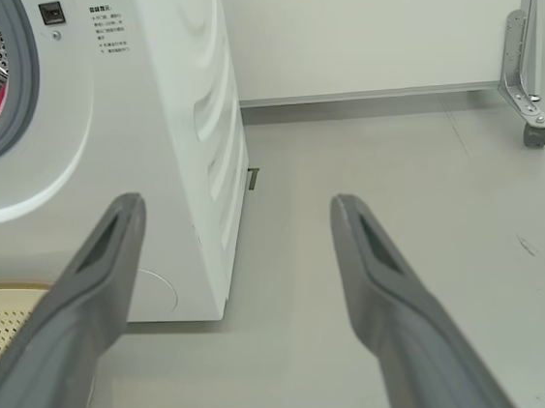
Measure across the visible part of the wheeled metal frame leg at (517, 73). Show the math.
Real size ≈ 24.9 cm
Opposite edges: (506, 25), (535, 147)
Apparent size = √((535 - 506)² + (147 - 25)²) = 125 px
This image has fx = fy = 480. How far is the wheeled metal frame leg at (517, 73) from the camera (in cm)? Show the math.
Depth = focal length · real size / apparent size = 480 · 24.9 / 125 = 95.6 cm
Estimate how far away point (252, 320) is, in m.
0.661
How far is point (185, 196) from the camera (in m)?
0.520
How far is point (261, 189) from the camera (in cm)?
92.2
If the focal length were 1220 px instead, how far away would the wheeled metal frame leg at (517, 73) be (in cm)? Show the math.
Depth = focal length · real size / apparent size = 1220 · 24.9 / 125 = 243.0 cm
